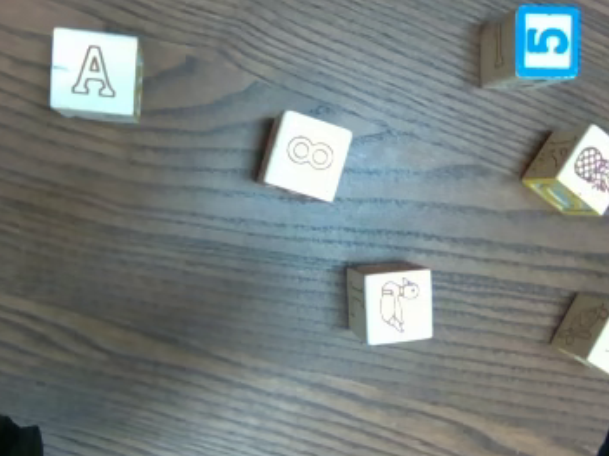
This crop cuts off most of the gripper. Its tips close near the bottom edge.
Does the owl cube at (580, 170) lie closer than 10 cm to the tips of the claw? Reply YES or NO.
NO
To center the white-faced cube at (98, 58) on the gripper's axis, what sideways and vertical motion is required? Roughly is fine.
7 cm left / 4 cm up
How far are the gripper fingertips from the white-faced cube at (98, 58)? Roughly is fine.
17 cm
